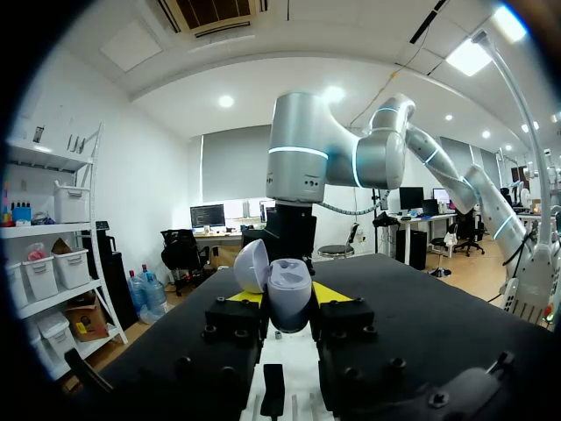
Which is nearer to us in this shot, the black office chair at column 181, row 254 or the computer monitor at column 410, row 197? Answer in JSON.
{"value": "black office chair"}
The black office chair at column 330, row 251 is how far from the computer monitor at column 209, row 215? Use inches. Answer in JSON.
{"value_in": 75.5}
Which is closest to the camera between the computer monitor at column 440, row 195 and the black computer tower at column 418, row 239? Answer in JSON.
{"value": "black computer tower"}
